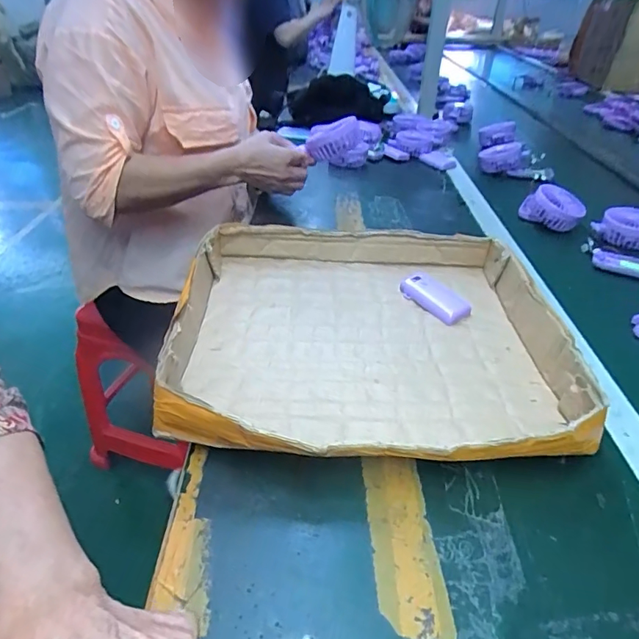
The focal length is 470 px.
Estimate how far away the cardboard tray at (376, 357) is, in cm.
51.9
